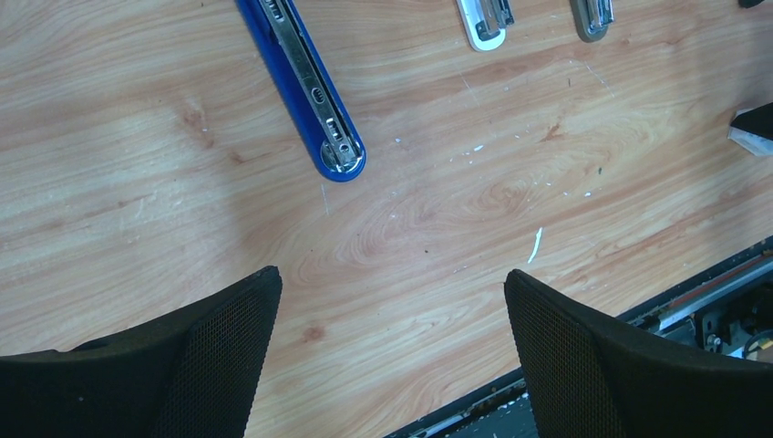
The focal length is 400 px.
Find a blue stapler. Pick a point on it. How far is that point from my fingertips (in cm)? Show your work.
Where the fingertips would meet: pixel (391, 272), depth ≈ 14.9 cm
Blue stapler: pixel (280, 36), depth ≈ 24.4 cm
Forward = object depth - fingertip depth = 24.4 - 14.9 = 9.5 cm
Right of the fingertips ≈ -7.0 cm
Down from the fingertips ≈ -13.5 cm
Straight-line distance = √(forward² + right² + down²) = √(9.5² + (-7.0)² + (-13.5)²) = 17.9 cm
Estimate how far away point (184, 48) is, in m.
0.25
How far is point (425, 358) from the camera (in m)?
0.34
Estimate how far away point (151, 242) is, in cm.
25.8
